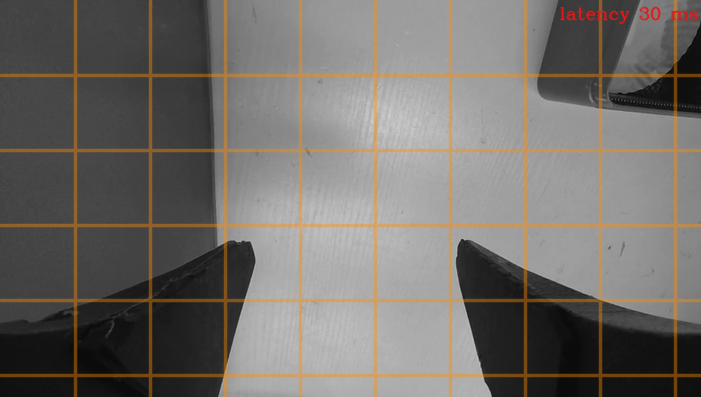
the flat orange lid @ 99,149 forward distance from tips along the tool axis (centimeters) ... 8.5
